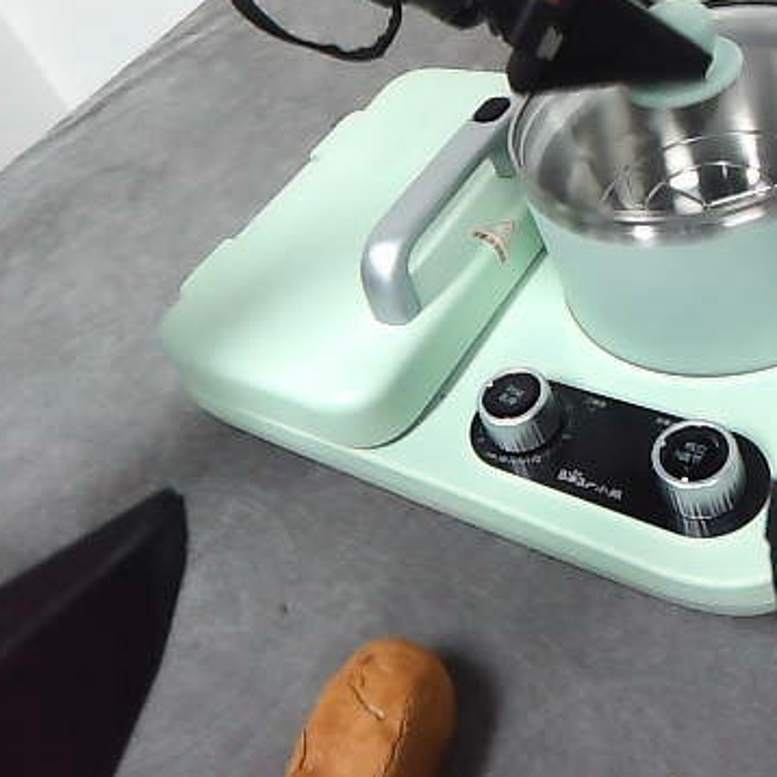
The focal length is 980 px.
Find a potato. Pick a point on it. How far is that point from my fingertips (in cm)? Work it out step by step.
Where the fingertips would meet: at (483, 518), depth ≈ 12.3 cm
Potato: at (372, 734), depth ≈ 36.4 cm
Forward = object depth - fingertip depth = 36.4 - 12.3 = 24.1 cm
Right of the fingertips ≈ -3.9 cm
Down from the fingertips ≈ 13.8 cm
Distance = sqrt(forward^2 + right^2 + down^2) = sqrt(24.1^2 + (-3.9)^2 + 13.8^2) = 28.0 cm
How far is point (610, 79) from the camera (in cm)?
38.1
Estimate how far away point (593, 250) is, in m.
0.396
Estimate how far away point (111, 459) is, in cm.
59.3
